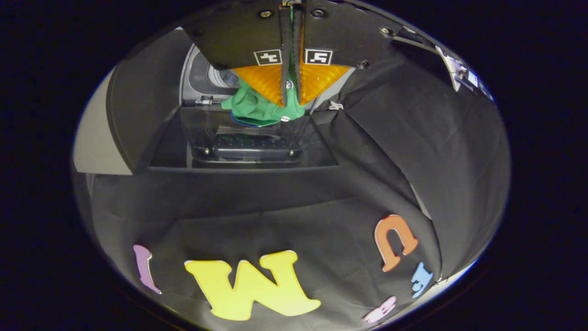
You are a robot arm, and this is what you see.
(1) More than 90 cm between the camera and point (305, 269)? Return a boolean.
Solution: False
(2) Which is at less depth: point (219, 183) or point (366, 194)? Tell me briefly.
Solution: Comparing point (219, 183) and point (366, 194), the smaller distance from the camera belongs to point (219, 183).
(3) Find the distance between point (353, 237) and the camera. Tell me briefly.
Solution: The distance between the lens and point (353, 237) is 48.8 cm.
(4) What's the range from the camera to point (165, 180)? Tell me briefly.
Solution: From the lens, point (165, 180) is about 46.4 cm away.
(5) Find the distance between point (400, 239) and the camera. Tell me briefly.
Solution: Point (400, 239) has a depth from the camera of 48.4 cm.
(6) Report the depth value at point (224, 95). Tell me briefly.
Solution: Point (224, 95) lies at roughly 29.5 cm from the camera.
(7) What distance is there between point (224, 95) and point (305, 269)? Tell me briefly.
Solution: The distance from point (224, 95) to point (305, 269) is 62.9 cm.
